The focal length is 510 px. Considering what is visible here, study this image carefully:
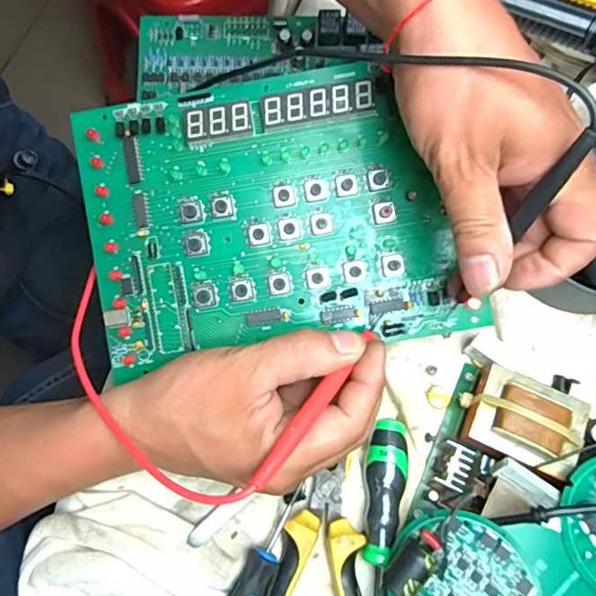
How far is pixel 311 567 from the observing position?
304 mm

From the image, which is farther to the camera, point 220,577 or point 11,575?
point 11,575

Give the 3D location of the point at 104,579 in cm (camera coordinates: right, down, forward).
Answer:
(-10.6, 15.3, 28.1)

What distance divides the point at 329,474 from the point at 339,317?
94 mm

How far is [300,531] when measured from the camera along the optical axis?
0.29m

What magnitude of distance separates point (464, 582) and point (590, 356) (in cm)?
16.8

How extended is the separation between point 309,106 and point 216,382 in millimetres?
159

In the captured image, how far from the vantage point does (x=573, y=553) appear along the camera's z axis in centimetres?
27.2

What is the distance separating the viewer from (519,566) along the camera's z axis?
0.871 ft

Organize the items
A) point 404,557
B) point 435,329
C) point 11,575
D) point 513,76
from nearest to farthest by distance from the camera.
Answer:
1. point 513,76
2. point 404,557
3. point 435,329
4. point 11,575

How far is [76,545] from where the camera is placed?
0.949 feet

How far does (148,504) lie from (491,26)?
0.972ft

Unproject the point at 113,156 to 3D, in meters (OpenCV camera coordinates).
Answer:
(-0.108, -0.082, 0.288)

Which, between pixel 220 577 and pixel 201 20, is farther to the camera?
pixel 201 20

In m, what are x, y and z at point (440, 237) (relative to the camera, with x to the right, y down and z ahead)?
(0.081, -0.035, 0.298)

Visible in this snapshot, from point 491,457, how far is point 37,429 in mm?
250

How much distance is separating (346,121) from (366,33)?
9.7 cm

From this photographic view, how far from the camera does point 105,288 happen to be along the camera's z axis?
0.947 feet

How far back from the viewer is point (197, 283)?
292mm

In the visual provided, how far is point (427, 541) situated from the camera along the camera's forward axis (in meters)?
0.27

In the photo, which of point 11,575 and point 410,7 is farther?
point 11,575

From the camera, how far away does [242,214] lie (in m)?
0.29

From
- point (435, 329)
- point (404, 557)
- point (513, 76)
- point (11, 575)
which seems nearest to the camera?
point (513, 76)
